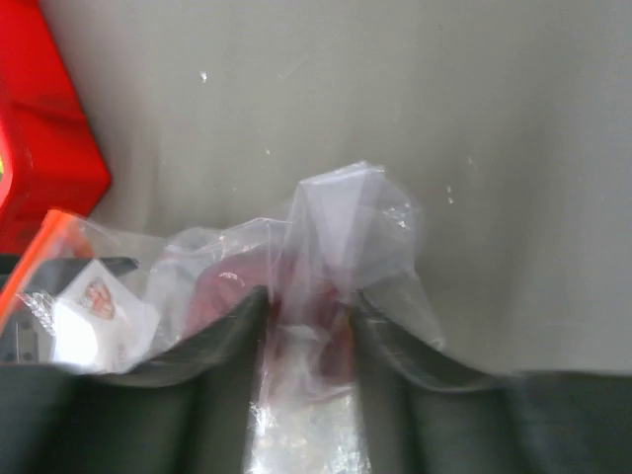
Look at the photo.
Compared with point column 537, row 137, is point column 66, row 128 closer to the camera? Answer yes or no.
No

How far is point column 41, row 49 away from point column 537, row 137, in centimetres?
40.2 centimetres

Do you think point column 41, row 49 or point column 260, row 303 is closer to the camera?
Point column 260, row 303

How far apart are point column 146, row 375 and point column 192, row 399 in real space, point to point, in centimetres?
1.6 centimetres

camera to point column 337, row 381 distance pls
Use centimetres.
14.0 centimetres

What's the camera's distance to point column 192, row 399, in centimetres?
5.4 centimetres

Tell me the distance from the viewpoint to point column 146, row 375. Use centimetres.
6.6 centimetres

